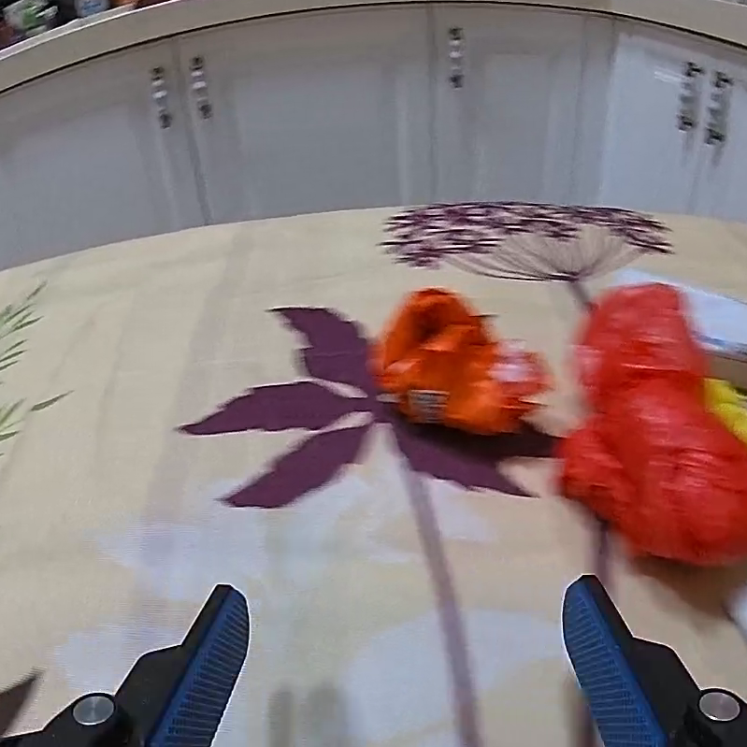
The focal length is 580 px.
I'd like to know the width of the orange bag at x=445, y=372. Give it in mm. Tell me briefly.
The orange bag at x=445, y=372 is approximately 38 millimetres in width.
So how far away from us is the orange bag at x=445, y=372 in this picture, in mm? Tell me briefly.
Relative to the camera, the orange bag at x=445, y=372 sits at a depth of 180 millimetres.
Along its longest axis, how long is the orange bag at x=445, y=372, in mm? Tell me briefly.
The longest measurement of the orange bag at x=445, y=372 is around 55 millimetres.
